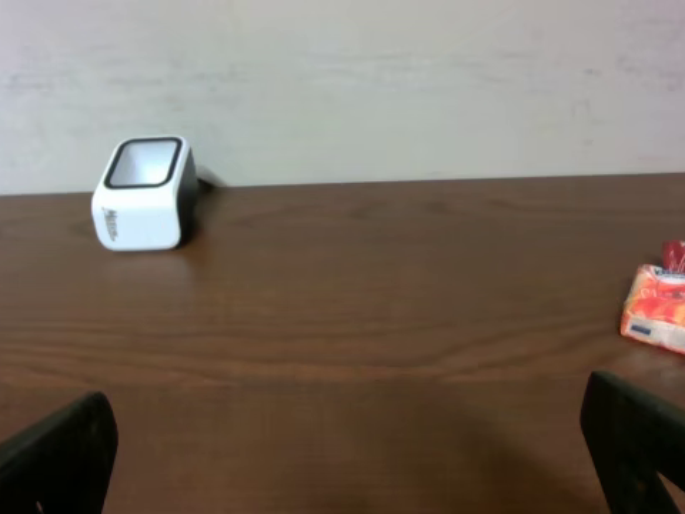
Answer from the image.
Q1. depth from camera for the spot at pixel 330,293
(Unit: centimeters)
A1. 41.7 cm

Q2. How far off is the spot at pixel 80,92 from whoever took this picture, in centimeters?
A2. 56.9 cm

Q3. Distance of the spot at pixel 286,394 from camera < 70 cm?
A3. yes

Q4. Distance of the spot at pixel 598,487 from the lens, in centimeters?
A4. 25.1 cm

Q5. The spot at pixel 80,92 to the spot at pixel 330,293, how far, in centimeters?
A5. 42.4 cm

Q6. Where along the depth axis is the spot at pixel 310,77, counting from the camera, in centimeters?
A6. 55.5 cm

